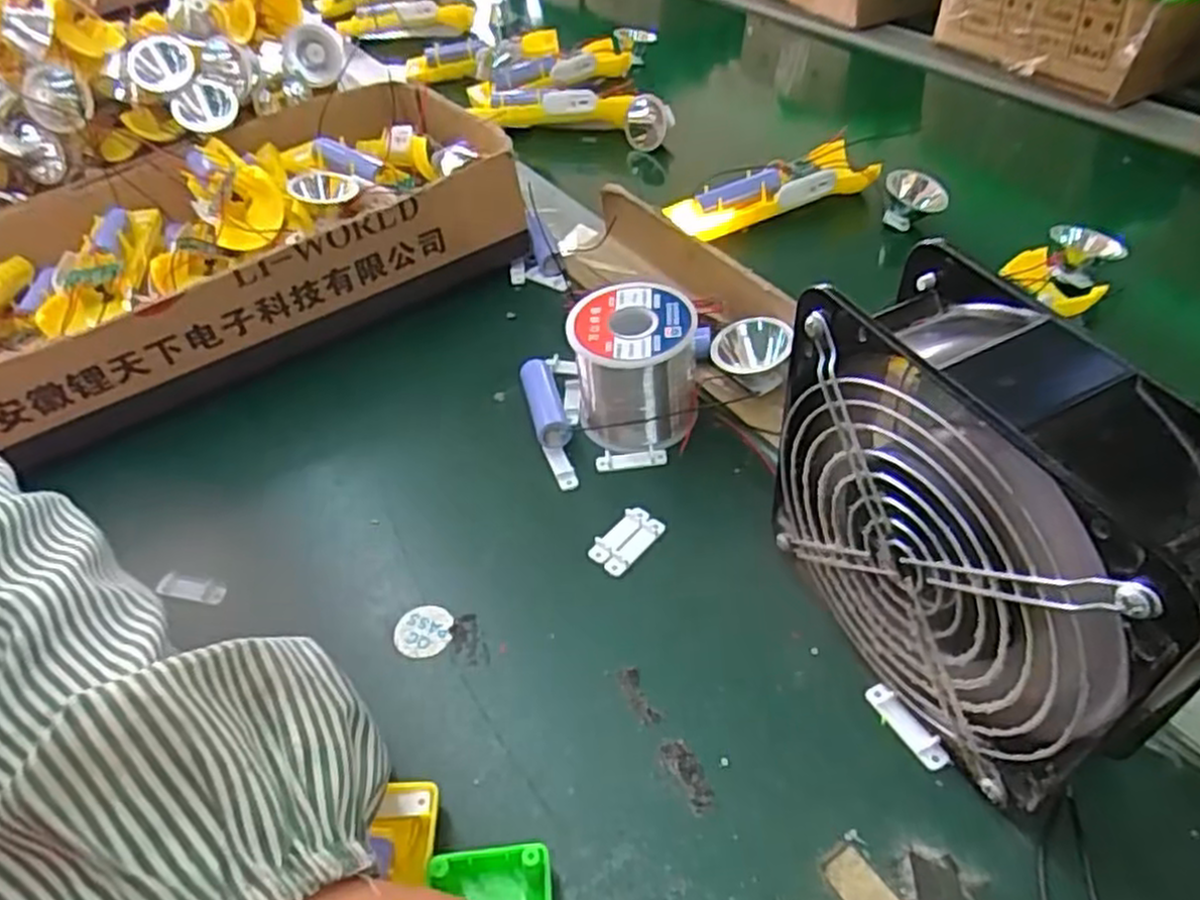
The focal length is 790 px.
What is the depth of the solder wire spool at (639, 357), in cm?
42.4
